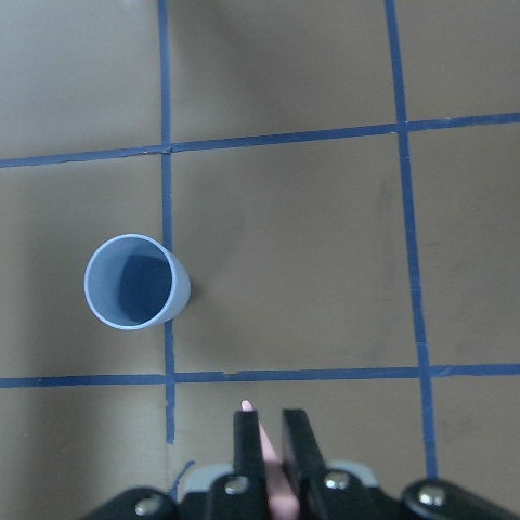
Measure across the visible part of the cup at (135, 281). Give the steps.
Actual size ≈ 8.1 cm
Edges: (88, 305), (178, 260)
Size in the image = √((178 − 88)² + (305 − 260)²) = 101 px
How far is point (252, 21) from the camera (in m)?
0.53
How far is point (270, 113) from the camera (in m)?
0.52
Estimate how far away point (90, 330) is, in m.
0.52
